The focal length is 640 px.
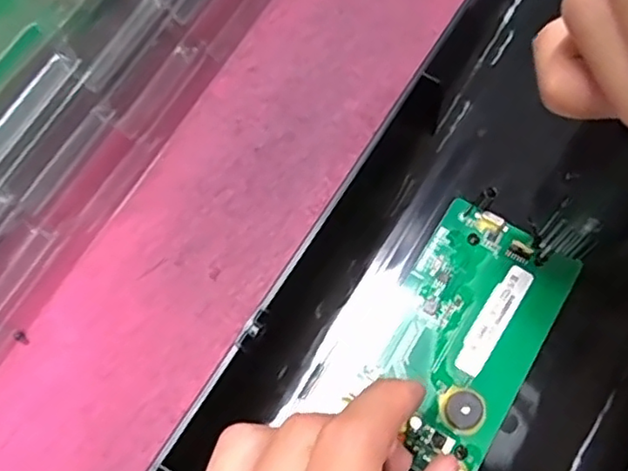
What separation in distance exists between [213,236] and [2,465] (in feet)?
0.39

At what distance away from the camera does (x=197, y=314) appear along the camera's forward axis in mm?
266

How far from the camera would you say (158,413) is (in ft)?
0.82

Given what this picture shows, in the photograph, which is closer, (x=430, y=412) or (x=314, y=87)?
(x=430, y=412)

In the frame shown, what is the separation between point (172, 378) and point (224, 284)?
43 mm

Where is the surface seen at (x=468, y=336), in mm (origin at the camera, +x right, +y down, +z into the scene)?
(61, 40, 247)

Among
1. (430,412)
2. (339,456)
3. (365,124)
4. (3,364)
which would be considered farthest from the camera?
(365,124)

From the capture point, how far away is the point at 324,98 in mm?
304

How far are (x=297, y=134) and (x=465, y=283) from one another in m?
0.10

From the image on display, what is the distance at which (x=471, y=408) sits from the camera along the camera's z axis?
229 mm

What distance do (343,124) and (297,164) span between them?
29mm

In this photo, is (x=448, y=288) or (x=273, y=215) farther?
(x=273, y=215)

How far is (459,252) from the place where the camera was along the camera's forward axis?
0.26m

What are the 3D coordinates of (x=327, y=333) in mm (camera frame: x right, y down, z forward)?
(6, 40, 256)

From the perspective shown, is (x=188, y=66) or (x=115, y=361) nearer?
(x=115, y=361)

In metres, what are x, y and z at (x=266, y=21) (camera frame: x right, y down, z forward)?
(-0.022, -0.103, 0.321)

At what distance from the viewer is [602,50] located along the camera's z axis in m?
0.14

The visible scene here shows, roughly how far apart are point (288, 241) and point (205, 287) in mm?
40

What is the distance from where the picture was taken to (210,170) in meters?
0.29

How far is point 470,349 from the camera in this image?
9.62 inches

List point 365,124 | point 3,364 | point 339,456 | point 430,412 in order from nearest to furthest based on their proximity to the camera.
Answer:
point 339,456
point 430,412
point 3,364
point 365,124

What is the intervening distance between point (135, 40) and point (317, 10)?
0.09m

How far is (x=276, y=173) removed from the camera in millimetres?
290
